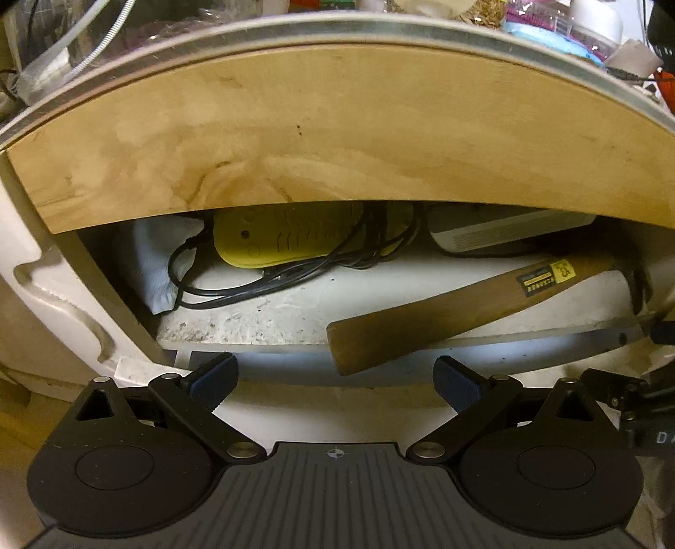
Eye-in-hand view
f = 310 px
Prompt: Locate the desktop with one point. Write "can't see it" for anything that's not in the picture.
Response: <394, 29>

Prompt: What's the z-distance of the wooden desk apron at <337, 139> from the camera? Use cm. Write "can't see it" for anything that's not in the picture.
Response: 7.9 centimeters.

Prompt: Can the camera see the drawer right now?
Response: yes

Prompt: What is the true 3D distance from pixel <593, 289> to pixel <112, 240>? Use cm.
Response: That's roughly 37.6 centimeters.

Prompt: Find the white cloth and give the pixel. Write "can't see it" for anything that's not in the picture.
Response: <155, 262>

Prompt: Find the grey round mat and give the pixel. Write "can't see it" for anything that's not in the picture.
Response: can't see it

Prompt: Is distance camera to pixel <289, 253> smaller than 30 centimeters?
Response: yes

